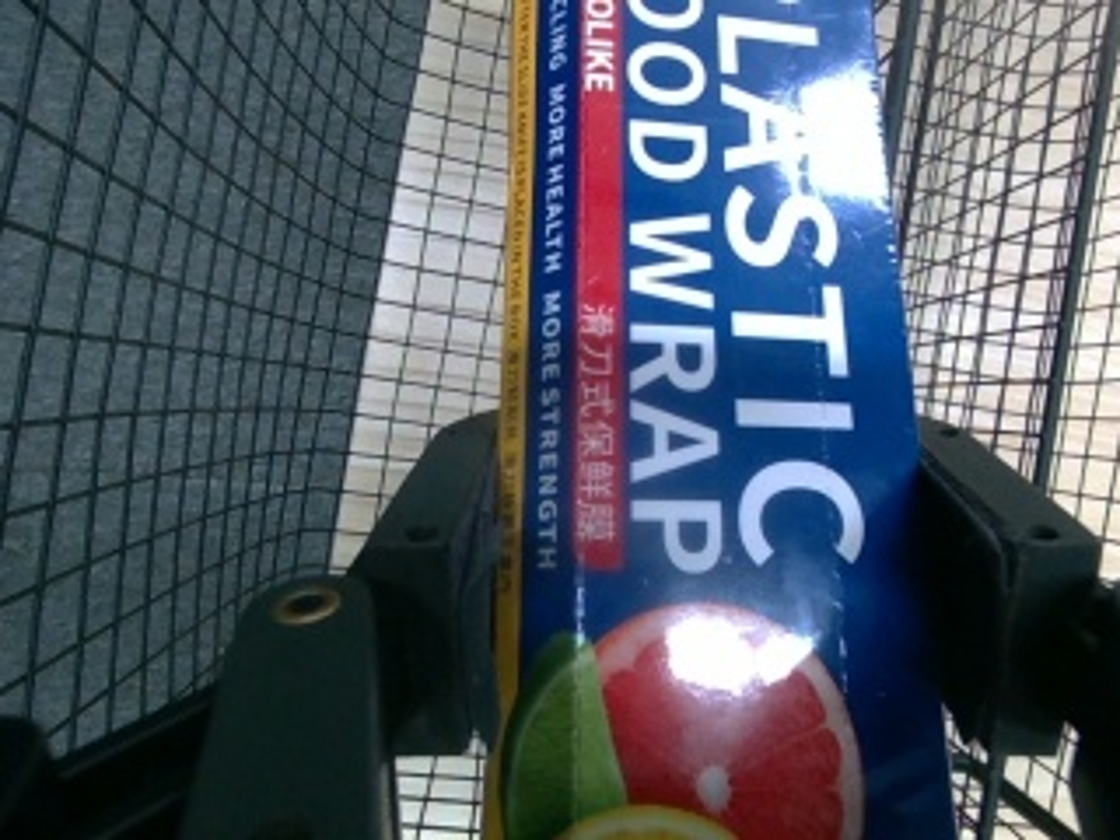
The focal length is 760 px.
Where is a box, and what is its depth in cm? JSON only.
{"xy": [719, 705], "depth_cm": 7.7}
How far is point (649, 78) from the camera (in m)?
0.093
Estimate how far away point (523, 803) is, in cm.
7.4
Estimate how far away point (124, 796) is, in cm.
6.1
